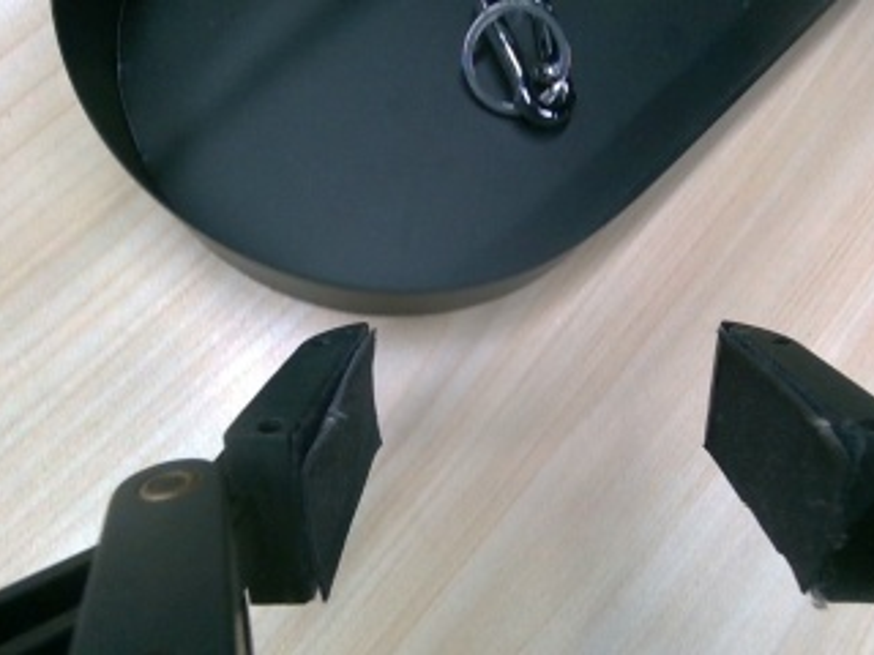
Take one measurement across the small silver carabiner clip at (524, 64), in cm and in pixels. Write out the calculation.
True span ≈ 3.1 cm
Endpoints: (462, 64), (569, 64)
Apparent span = 569 - 462 = 107 px
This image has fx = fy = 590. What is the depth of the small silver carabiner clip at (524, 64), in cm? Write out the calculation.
Depth = focal length · true span / apparent span = 590 · 3.1 / 107 = 17.1 cm
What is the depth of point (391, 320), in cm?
16.0
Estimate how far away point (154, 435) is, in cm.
14.5
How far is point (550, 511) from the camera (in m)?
0.16
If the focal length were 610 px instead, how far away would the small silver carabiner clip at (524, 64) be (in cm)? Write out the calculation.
Depth = focal length · true span / apparent span = 610 · 3.1 / 107 = 17.7 cm
